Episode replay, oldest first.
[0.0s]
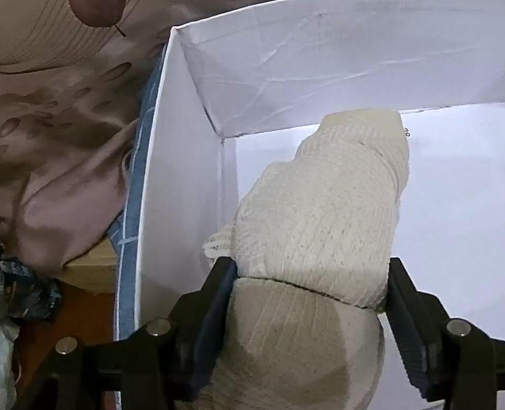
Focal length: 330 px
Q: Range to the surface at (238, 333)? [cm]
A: approx. 9.4 centimetres
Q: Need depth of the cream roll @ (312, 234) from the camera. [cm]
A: approx. 9.9 centimetres
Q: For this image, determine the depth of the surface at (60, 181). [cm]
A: approx. 50.0 centimetres
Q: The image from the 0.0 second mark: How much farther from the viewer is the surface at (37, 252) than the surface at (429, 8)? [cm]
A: approx. 35.2 centimetres
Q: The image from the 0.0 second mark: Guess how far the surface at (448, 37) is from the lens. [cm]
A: approx. 16.8 centimetres
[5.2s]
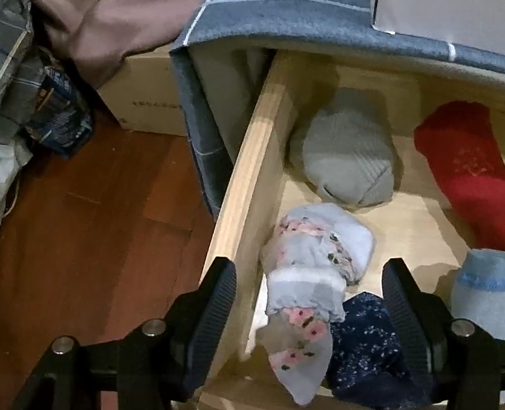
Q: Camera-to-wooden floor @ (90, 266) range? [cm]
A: approx. 59.8 centimetres
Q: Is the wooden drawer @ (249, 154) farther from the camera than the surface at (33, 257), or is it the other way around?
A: the surface at (33, 257)
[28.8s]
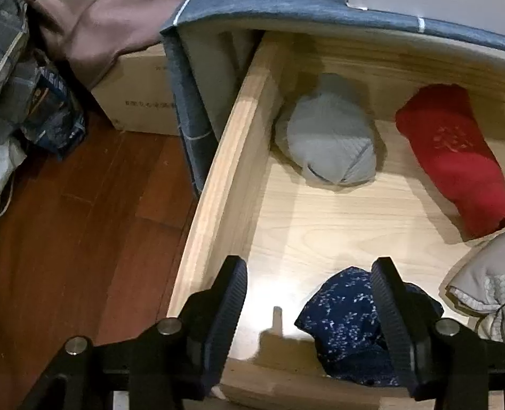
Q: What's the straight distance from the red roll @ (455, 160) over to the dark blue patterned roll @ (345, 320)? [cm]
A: approx. 13.1 centimetres
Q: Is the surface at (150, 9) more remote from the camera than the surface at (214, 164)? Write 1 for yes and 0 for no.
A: 1
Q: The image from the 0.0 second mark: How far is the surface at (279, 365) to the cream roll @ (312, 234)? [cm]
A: approx. 4.1 centimetres
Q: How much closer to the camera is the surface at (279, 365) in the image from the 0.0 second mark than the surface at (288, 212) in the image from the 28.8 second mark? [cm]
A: 15.6 centimetres
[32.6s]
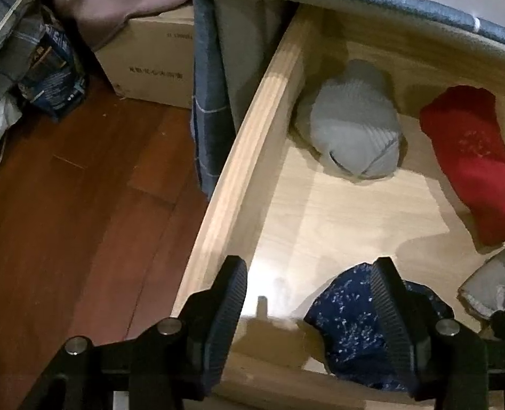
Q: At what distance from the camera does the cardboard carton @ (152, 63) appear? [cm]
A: approx. 52.5 centimetres
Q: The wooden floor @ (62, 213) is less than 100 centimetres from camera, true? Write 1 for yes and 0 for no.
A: 1
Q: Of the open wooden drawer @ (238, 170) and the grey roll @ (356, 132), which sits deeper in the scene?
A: the grey roll
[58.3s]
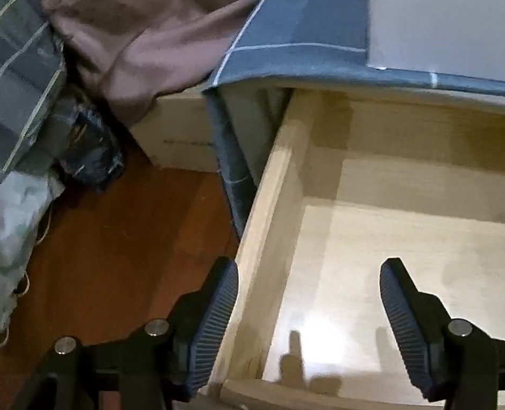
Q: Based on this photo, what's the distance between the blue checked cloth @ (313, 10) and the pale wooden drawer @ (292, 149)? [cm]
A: approx. 10.2 centimetres
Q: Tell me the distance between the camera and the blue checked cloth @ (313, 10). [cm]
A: approx. 19.9 centimetres
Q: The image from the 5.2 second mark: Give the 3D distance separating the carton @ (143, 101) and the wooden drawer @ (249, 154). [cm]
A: approx. 47.4 centimetres
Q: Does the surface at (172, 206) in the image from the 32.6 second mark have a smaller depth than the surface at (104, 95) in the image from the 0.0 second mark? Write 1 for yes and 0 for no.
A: 0
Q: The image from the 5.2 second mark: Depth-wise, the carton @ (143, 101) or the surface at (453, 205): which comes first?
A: the surface at (453, 205)
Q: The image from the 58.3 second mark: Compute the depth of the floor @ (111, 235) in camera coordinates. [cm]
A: approx. 71.8 centimetres
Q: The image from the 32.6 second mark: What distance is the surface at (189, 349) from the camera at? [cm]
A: approx. 7.6 centimetres
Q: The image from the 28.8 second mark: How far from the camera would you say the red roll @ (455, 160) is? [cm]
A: approx. 19.4 centimetres
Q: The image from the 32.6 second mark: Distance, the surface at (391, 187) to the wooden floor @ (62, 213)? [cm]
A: approx. 60.8 centimetres
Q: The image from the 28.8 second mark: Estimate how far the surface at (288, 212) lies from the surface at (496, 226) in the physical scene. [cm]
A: approx. 15.4 centimetres
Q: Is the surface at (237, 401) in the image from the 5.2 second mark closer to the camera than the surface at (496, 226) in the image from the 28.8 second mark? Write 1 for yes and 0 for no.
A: 1
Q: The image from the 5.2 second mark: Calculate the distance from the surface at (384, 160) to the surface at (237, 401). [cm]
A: approx. 17.2 centimetres
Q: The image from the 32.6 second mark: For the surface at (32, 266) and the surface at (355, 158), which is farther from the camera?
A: the surface at (32, 266)
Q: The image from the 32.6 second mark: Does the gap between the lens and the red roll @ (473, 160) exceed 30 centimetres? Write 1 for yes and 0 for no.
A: 0
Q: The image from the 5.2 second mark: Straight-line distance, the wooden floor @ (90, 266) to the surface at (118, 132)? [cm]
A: approx. 31.3 centimetres
